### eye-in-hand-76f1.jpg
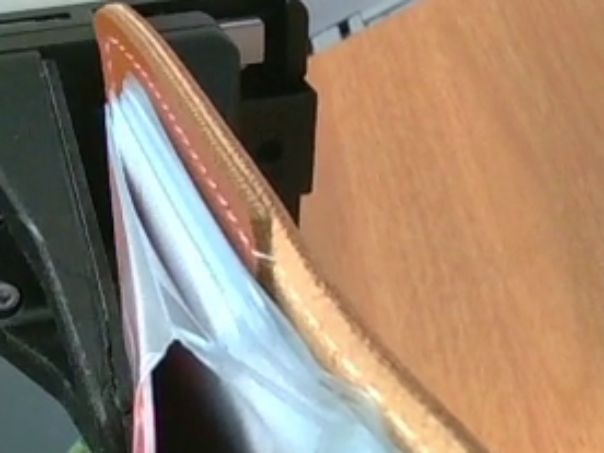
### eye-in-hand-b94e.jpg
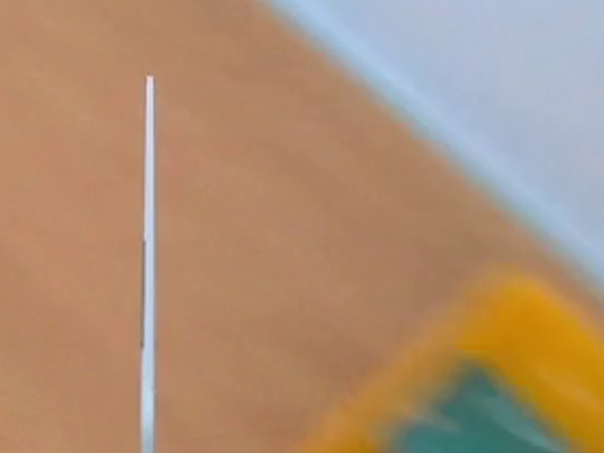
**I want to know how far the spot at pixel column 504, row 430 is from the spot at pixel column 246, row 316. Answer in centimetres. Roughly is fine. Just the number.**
14

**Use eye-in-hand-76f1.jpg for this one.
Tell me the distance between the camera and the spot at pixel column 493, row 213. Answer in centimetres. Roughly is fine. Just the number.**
47

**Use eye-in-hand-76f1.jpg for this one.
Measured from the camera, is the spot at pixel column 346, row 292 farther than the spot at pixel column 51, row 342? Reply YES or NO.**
YES

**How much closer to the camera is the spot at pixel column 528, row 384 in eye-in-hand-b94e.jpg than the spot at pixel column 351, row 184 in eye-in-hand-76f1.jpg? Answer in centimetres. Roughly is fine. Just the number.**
9

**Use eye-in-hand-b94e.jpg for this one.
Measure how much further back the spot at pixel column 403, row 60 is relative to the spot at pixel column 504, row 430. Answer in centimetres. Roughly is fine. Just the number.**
14

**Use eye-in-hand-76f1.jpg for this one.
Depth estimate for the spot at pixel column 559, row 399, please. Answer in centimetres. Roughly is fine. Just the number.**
40

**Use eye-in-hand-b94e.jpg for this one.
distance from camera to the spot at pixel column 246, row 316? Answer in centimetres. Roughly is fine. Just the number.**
45

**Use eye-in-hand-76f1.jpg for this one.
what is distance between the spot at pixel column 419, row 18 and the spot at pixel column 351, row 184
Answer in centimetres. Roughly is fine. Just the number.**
14

